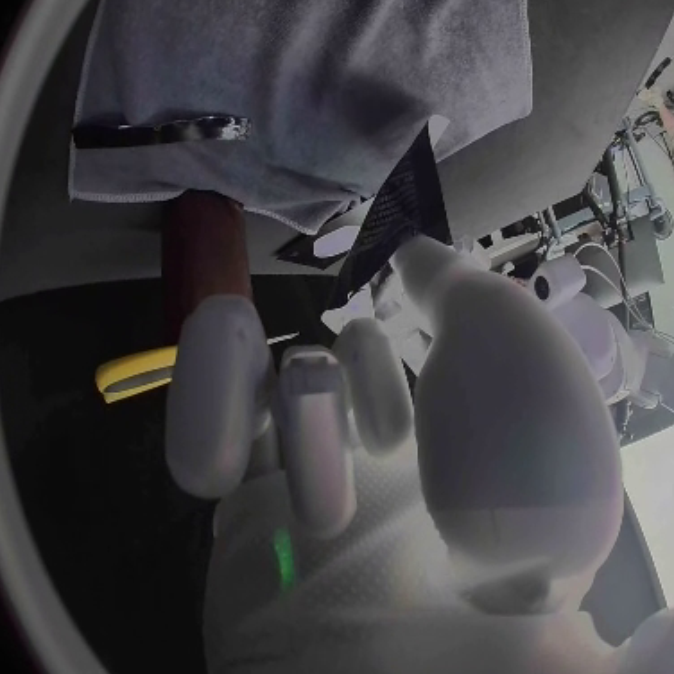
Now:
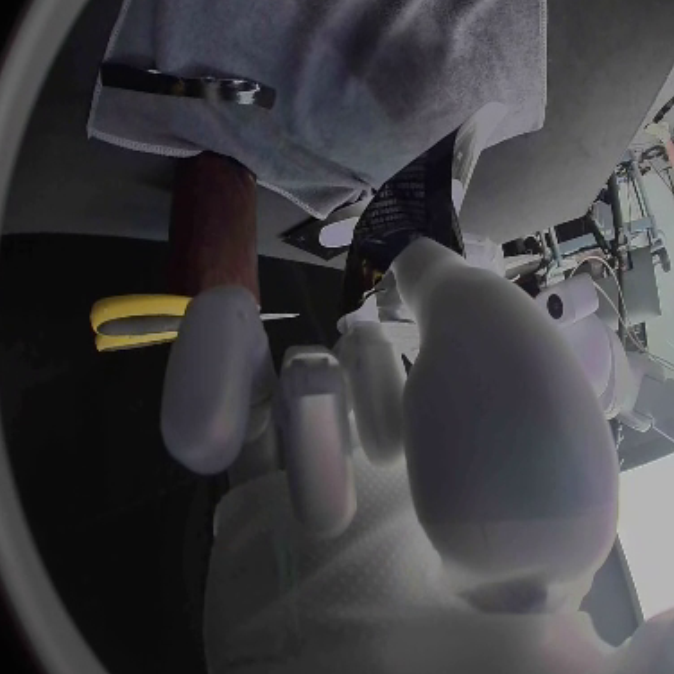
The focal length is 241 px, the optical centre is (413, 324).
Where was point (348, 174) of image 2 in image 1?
[335, 187]
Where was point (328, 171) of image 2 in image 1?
[314, 188]
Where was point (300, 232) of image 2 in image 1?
[292, 248]
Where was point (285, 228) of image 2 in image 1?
[277, 247]
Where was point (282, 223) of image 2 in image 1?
[273, 242]
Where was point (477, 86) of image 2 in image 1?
[459, 82]
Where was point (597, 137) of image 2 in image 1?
[589, 115]
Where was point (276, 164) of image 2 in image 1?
[261, 189]
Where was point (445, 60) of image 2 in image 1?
[422, 60]
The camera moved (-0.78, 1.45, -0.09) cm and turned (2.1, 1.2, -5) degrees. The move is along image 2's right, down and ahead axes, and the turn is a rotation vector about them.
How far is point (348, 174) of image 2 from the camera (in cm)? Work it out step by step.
In image 1: (335, 187)
Lens distortion: too large to triangulate
Depth by eye ≈ 23.6 cm
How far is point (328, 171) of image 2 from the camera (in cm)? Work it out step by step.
In image 1: (314, 188)
Lens distortion: too large to triangulate
Depth by eye ≈ 21.8 cm
